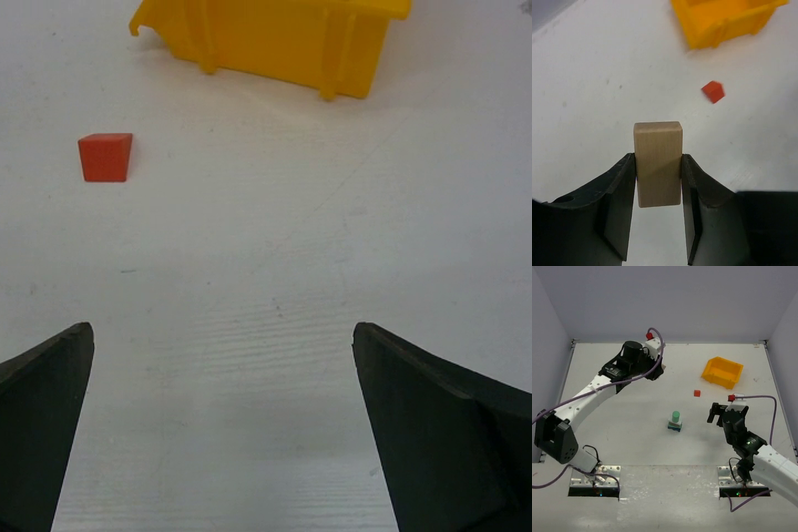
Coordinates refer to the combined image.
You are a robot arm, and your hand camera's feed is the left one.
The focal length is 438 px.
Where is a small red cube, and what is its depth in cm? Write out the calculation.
Position in the image: (106, 155)
Edges: (105, 133), (105, 182)
Apparent size = 182 − 133 = 49 px
Actual size ≈ 3.3 cm
Distance from the camera = focal length × actual size ÷ apparent size = 438 × 3.3 ÷ 49 = 29.5 cm
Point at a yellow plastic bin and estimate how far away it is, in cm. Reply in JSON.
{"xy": [276, 33], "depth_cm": 27.2}
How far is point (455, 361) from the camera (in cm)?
23.6
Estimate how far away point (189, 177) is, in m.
0.290
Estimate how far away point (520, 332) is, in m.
0.238
